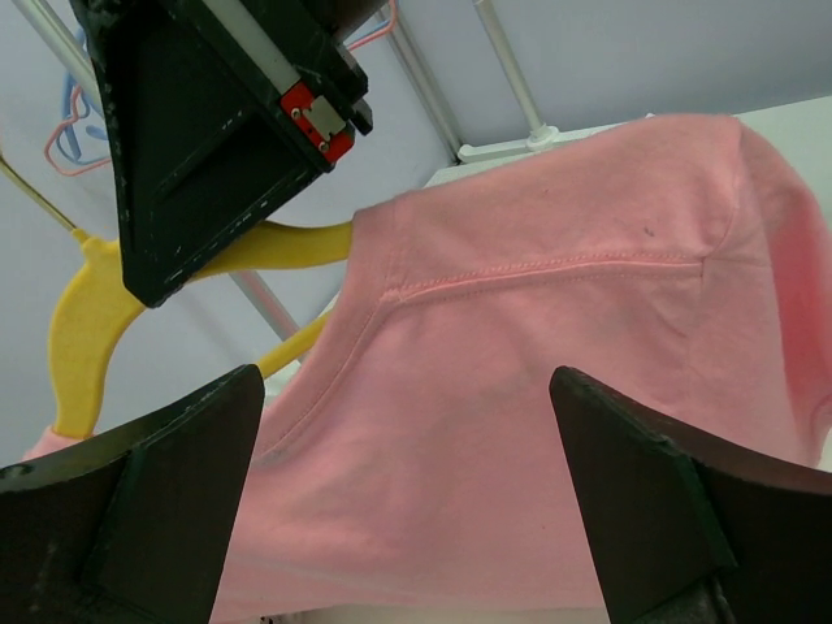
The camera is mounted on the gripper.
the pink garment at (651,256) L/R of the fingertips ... Right
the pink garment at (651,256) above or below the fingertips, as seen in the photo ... Above
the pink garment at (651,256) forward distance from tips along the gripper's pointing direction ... 4.6 centimetres
